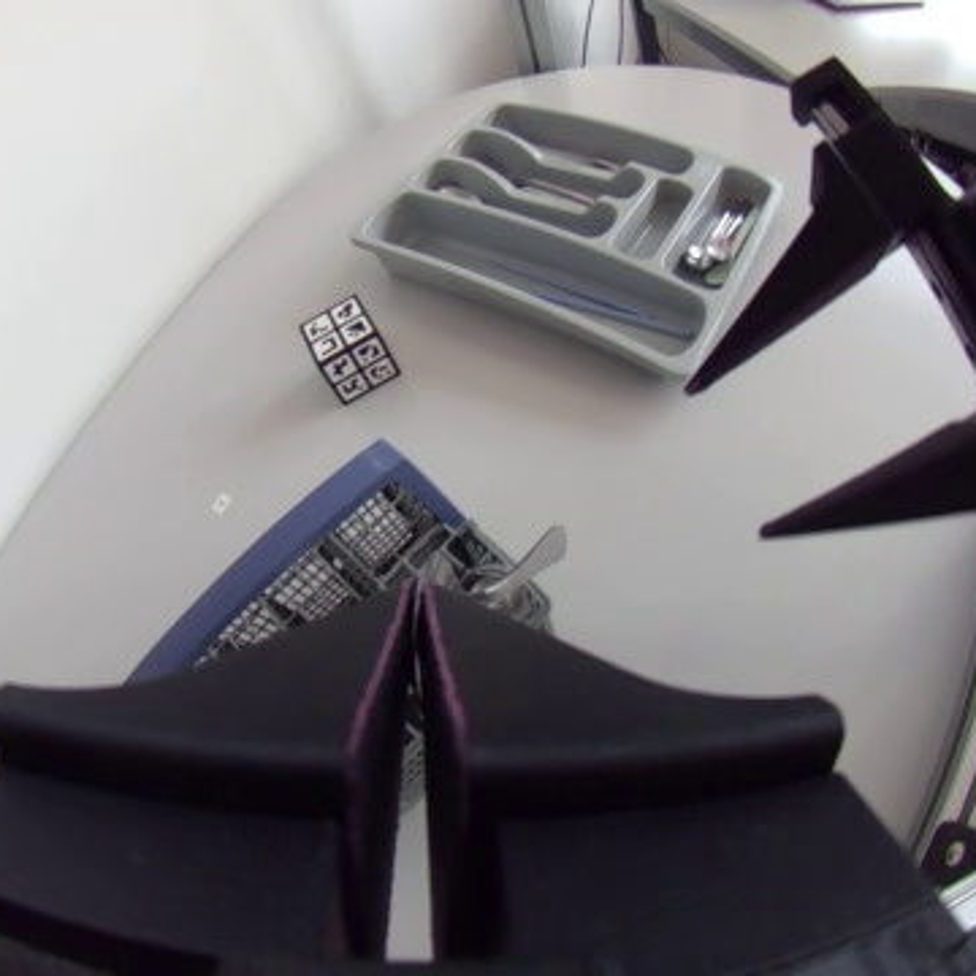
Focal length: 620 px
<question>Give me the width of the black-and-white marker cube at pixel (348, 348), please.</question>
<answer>Somewhere near 57mm.</answer>
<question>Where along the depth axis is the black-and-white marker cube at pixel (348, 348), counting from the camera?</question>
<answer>Estimated at 511mm.</answer>
